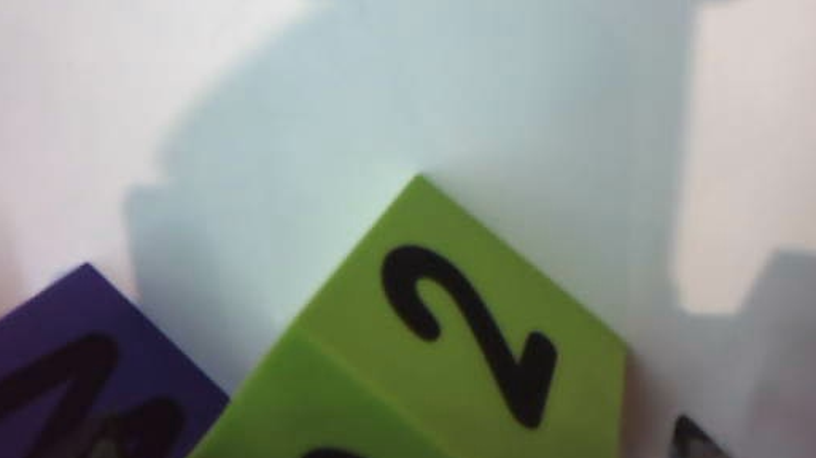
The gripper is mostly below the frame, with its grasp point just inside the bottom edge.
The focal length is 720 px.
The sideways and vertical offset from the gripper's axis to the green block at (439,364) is 0.6 cm to the right and 0.9 cm up.
